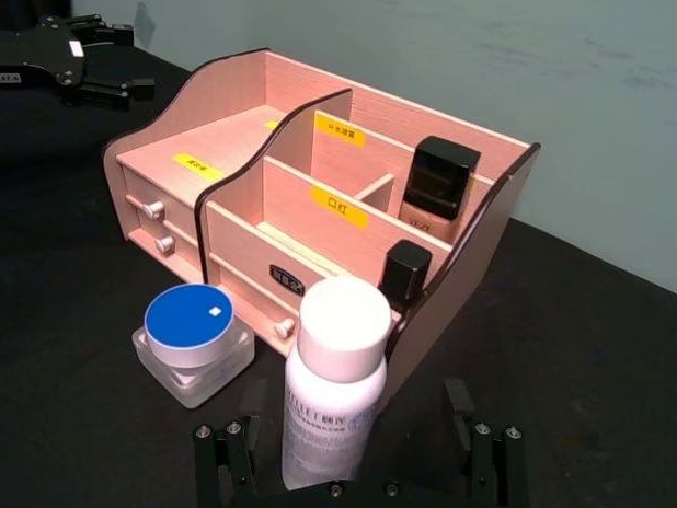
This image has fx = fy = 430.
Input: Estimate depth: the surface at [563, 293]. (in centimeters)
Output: 39.3 cm
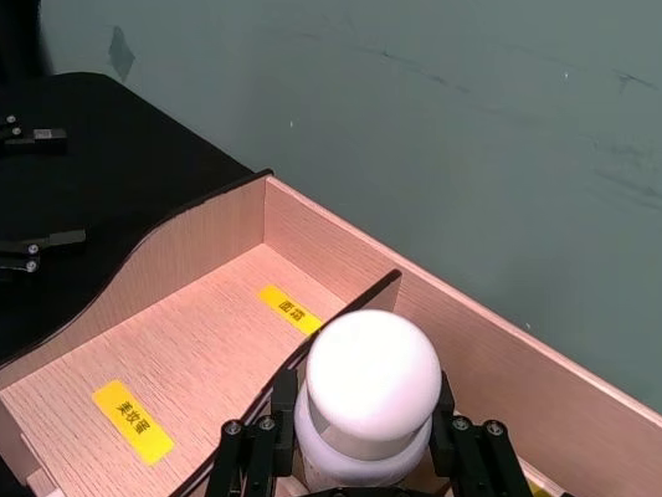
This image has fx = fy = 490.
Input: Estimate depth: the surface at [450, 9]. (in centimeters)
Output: 33.3 cm
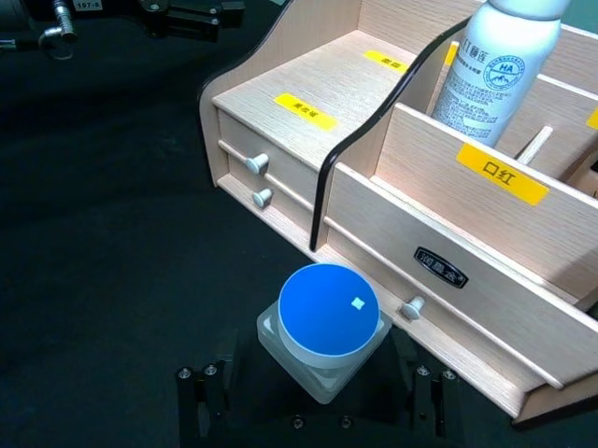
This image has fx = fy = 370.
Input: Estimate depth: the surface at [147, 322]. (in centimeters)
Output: 23.9 cm
